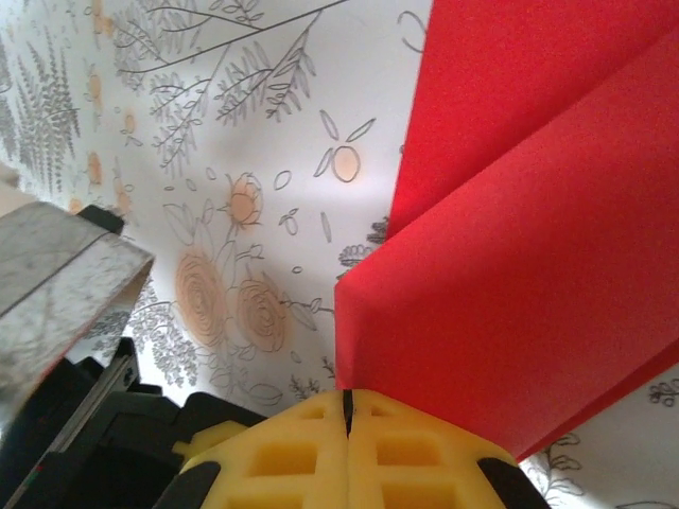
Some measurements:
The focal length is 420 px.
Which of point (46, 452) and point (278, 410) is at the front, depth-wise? point (46, 452)
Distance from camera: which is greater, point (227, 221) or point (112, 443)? point (227, 221)
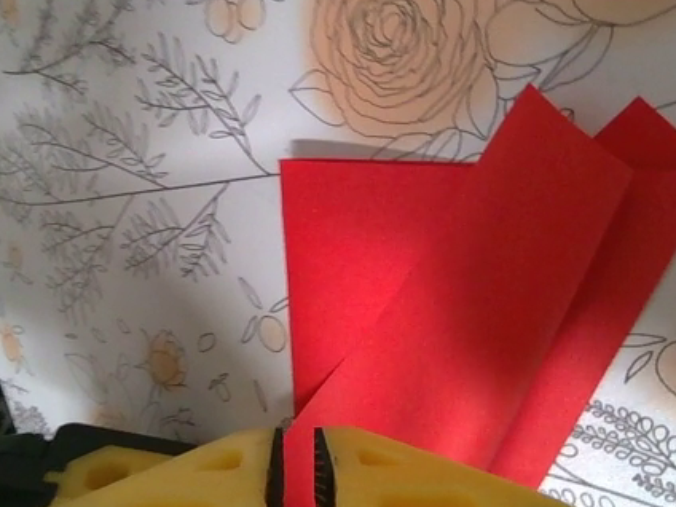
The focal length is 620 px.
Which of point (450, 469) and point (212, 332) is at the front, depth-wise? point (450, 469)
